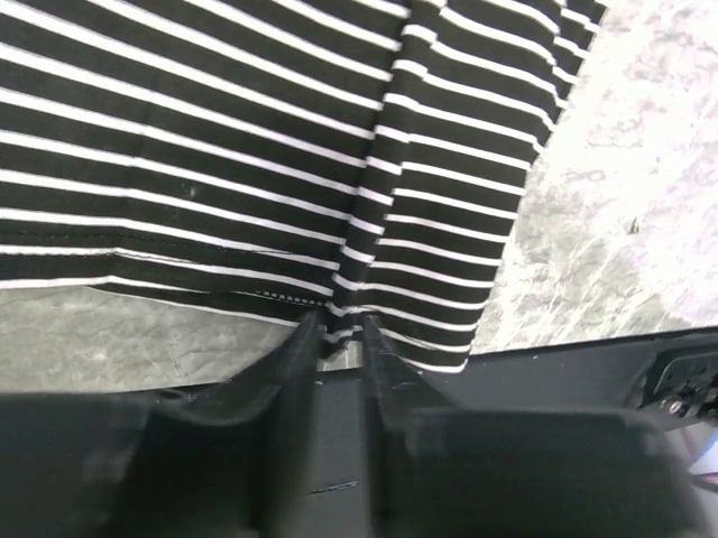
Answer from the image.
Q1. Tell me how far into the scene point (226, 307) sits, measured from the camera.
A1. approximately 161 mm

Q2. Point (470, 385) vs point (469, 107): is the first one nearer the camera? Answer yes or no.
A2. no

Q3. depth from camera for point (504, 85)
A3. approximately 163 mm

Q4. For point (334, 219) and point (669, 278), whose distance to the camera is larger?
A4. point (669, 278)

Q5. Is the gap between the camera and point (256, 508) smaller than 40 mm? Answer yes or no.
A5. no

